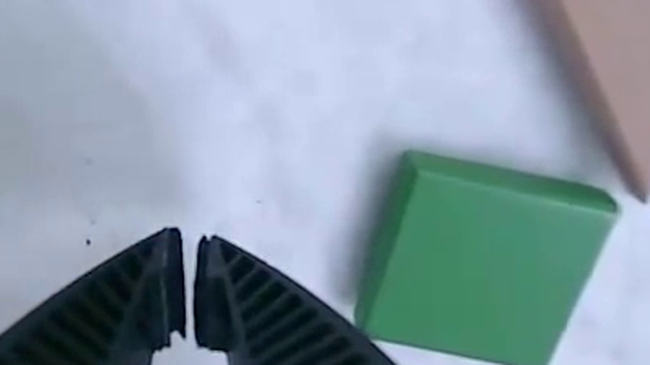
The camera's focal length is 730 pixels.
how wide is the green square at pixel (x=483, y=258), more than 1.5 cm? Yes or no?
Yes
